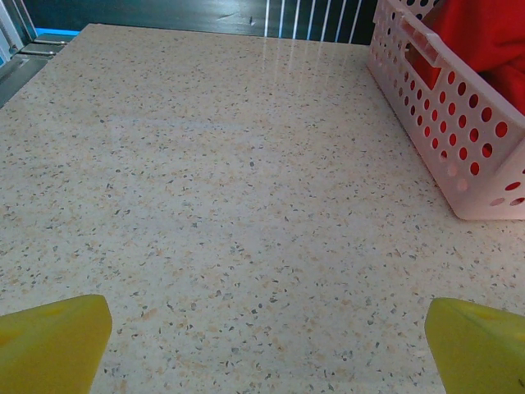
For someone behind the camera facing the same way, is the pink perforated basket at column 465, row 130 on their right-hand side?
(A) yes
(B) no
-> A
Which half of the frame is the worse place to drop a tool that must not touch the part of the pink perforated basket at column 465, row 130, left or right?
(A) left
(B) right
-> B
